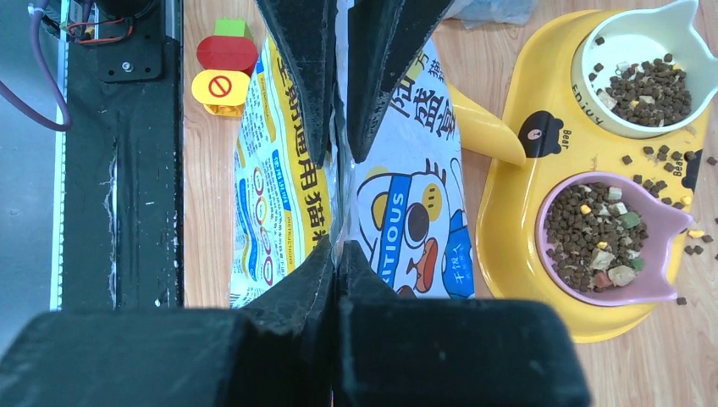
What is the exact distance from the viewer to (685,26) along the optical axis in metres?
0.359

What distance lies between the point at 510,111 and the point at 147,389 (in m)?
0.437

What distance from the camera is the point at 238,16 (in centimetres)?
41.7

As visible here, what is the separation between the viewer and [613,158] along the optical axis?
357 mm

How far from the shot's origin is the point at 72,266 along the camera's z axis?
14.75 inches

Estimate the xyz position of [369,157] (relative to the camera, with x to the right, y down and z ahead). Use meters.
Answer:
(0.007, -0.022, 0.179)

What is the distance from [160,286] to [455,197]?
316 millimetres

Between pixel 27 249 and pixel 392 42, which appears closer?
pixel 392 42

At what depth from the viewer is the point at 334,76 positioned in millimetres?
118

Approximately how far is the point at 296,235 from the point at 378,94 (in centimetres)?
9.5

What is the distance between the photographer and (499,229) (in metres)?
0.370

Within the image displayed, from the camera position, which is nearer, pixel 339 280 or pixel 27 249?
pixel 339 280

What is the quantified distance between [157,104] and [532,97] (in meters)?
0.410

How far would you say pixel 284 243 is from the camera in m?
0.197

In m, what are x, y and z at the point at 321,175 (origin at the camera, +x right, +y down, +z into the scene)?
(-0.015, -0.011, 0.159)

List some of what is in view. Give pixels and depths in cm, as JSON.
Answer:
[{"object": "bag", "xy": [284, 183], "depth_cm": 18.8}, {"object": "pink bowl", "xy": [665, 216], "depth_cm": 33.9}, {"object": "yellow feeder", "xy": [509, 211], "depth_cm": 36.4}, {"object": "white bowl", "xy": [626, 38], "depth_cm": 38.6}]

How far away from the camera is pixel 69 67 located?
0.404 m

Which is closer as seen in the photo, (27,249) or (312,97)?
(312,97)
